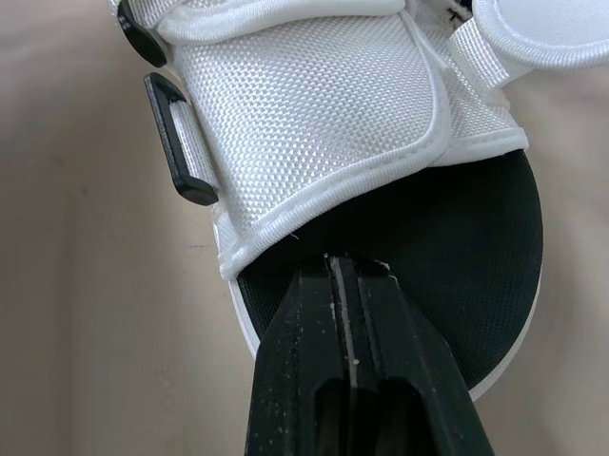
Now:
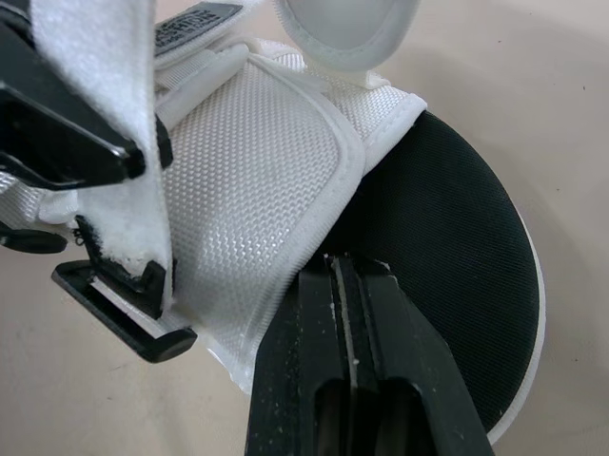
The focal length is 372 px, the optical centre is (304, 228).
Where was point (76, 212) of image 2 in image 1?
moved
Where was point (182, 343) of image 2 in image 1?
moved
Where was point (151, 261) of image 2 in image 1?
moved
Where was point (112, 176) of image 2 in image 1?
moved
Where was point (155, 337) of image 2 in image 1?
moved
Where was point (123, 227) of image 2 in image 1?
moved
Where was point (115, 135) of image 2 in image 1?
moved
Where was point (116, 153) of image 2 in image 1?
moved
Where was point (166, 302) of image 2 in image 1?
moved
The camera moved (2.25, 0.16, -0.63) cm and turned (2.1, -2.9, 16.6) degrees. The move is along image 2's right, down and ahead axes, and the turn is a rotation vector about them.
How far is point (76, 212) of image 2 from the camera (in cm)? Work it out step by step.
Match in image 1: it moved, so can't triangulate
Estimated depth ~ 8.6 cm
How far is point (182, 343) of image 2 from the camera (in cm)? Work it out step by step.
Match in image 1: it moved, so can't triangulate
Estimated depth ~ 8.6 cm
